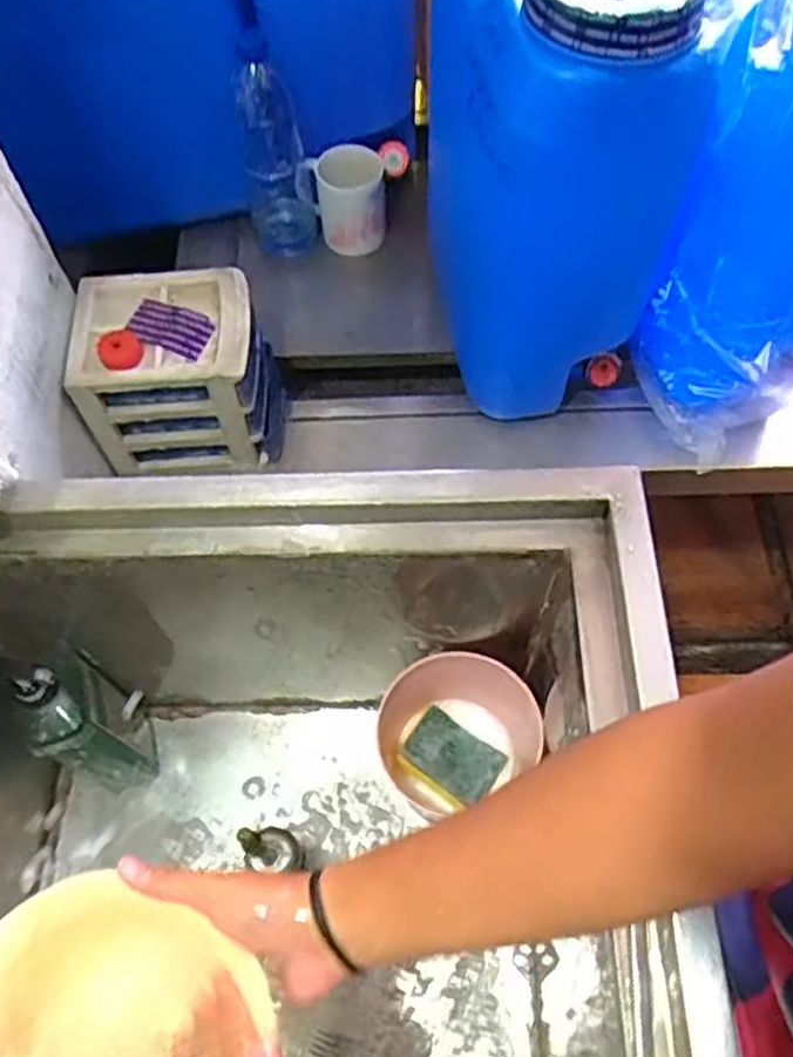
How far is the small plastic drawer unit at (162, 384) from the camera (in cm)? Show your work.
Edges: (63, 376), (280, 376)
True span ≈ 22.0 cm
Span in pixels = 280 - 63 = 217 px
Focal length ≈ 800 px
Distance = focal length × true span / span in pixels = 800 × 22.0 / 217 = 81.1 cm
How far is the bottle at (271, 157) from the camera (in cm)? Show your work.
Edges: (245, 34), (293, 258)
True span ≈ 26.6 cm
Span in pixels = √((293 - 245)² + (258 - 34)²) = 229 px
Distance = focal length × true span / span in pixels = 800 × 26.6 / 229 = 92.9 cm
